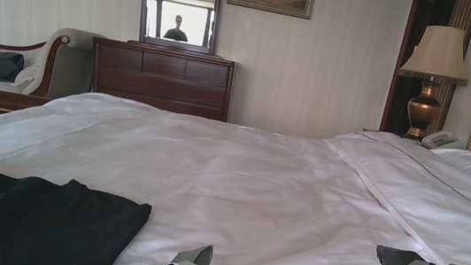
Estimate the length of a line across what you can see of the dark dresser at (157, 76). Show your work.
True size: about 114.6 cm
Edges: (95, 65), (230, 90)
Size in pixels = sqrt((230 - 95)^2 + (90 - 65)^2) = 137 px
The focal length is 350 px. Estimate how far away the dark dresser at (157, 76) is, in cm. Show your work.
Distance = focal length * true size / size in pixels = 350 * 114.6 / 137 = 292.8 cm
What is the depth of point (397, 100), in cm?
346.8
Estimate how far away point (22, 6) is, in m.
3.154
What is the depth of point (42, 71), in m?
2.630
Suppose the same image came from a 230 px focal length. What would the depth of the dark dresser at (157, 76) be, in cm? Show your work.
Distance = focal length * true size / size in pixels = 230 * 114.6 / 137 = 192.4 cm
